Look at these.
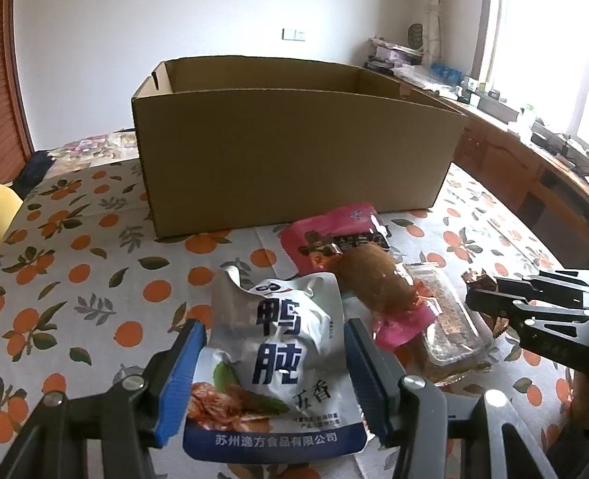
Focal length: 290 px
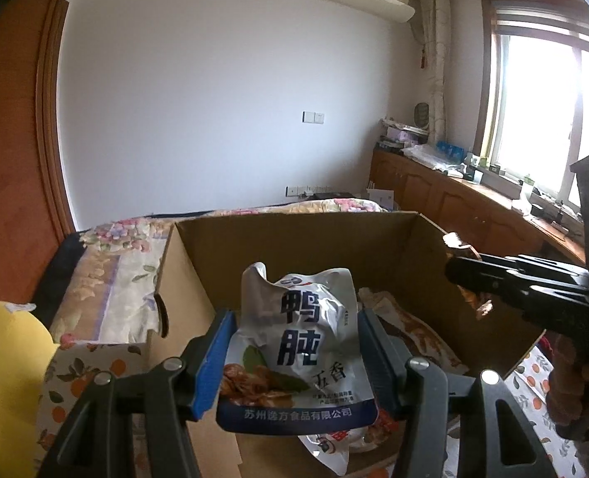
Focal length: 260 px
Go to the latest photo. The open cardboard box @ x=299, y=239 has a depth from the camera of 28.3 cm.
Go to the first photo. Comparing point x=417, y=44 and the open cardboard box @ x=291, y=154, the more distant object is point x=417, y=44.
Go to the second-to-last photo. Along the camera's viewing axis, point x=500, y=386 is 15.7 cm out.
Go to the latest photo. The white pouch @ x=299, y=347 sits 9.8 cm from the camera.
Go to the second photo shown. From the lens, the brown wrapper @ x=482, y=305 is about 13.7 cm away.
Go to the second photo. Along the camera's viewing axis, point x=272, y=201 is 202.7 cm out.
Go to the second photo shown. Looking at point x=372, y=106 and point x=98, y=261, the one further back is point x=372, y=106.
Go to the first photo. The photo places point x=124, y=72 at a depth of 141.5 cm.
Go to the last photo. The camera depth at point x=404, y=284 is 34.3 cm.
